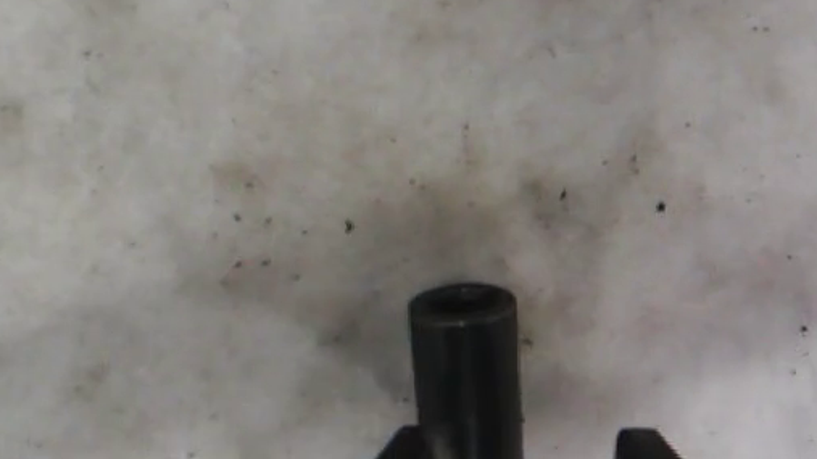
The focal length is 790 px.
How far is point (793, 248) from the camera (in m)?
0.16
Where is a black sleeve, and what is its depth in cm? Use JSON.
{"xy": [468, 392], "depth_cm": 12.6}
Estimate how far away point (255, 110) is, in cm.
11.9
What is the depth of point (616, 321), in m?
0.15
